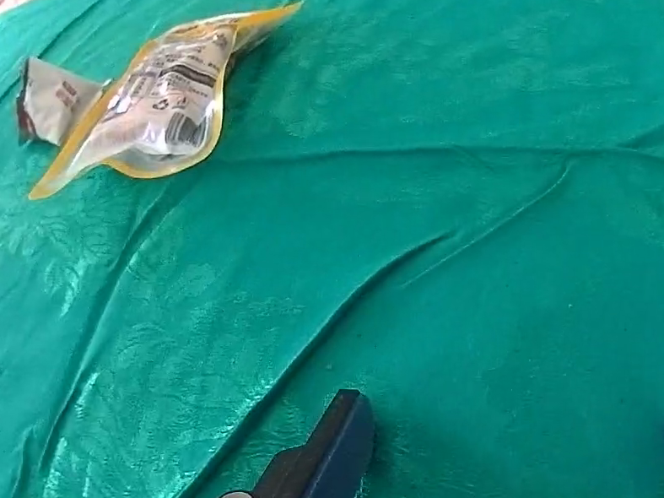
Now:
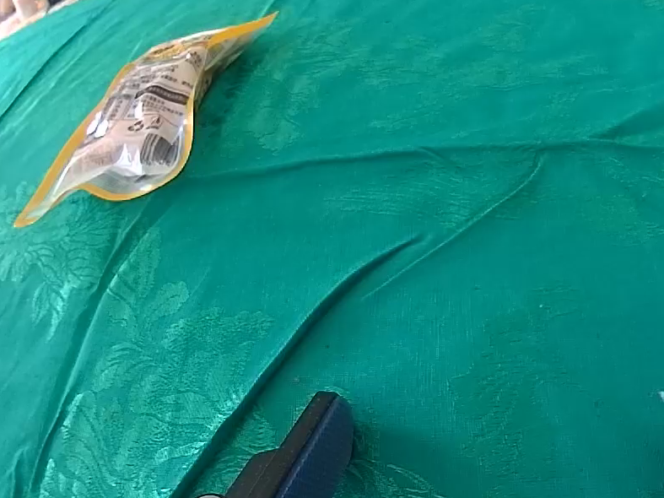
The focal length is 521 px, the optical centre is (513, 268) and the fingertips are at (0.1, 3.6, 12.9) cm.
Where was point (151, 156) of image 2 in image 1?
[177, 136]
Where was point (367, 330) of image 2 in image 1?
[401, 320]
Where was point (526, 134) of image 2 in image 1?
[555, 138]
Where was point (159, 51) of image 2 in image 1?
[182, 30]
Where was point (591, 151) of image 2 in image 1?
[617, 159]
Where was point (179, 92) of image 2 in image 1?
[205, 73]
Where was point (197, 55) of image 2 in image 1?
[224, 37]
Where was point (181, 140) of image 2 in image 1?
[208, 121]
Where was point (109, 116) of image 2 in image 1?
[132, 93]
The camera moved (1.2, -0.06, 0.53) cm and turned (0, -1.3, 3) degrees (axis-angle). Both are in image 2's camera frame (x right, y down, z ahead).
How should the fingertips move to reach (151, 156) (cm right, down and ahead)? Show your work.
In image 1: (177, 136)
Lens distortion: too large to triangulate
Estimated depth ≈ 15.9 cm
Right of the camera ≈ -13.7 cm
Down from the camera ≈ -4.2 cm
From the fingertips = (right, down, depth) − fingertips = (-13.7, -4.2, 15.9) − (0.1, 3.6, 12.9) = (-13.8, -7.8, 3.0) cm
Is that point where the fingertips would close? no
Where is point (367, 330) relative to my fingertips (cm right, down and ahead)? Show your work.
In image 1: (401, 320)
Lens distortion: small
Corrected for the turn = (401, 320) rotated by (0, 1.3, -3) degrees = (416, 325)
Shift in x = 416 − 367 = 49 px
Pixels from centre = 416 − 513 = -97 px
Depth = (focal length × move right − pixels from centre × move ahead) ÷ shift = (521 × 1.2 − (-97) × 0.53) ÷ 49 = (625.2 − (-51.41)) ÷ 49 = 676.61 ÷ 49 = 13.8 cm
Right of the camera = (x − centre x) × depth ÷ focal length = (367 − 513) × 13.8 ÷ 521 = -3.9 cm
Down from the camera = (y − centre y) × depth ÷ focal length = (330 − 268) × 13.8 ÷ 521 = 1.6 cm
From the fingertips = (right, down, depth) − fingertips = (-3.9, 1.6, 13.8) − (0.1, 3.6, 12.9) = (-4.0, -2.0, 0.9) cm
Is that point where the fingertips would close? maybe
